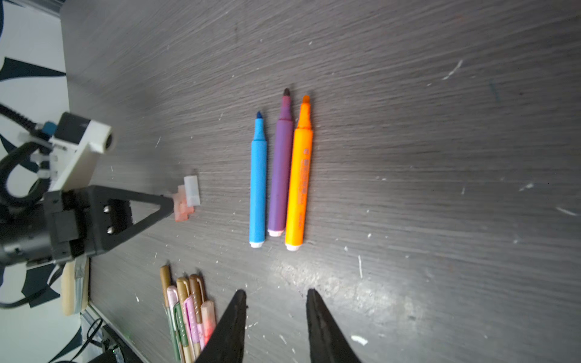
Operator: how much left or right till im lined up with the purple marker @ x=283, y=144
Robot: Right by 0.6 centimetres
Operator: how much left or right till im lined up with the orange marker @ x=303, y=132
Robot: Right by 2.2 centimetres
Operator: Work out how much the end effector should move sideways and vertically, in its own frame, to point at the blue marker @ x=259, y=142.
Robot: Left by 1.6 centimetres, up by 3.4 centimetres
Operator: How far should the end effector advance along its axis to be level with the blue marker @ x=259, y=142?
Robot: 12.2 centimetres
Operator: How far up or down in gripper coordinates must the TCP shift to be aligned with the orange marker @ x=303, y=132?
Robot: Up by 4.8 centimetres
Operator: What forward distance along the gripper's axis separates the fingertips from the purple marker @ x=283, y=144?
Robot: 10.7 centimetres
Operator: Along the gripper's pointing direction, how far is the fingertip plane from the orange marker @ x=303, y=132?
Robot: 10.0 centimetres
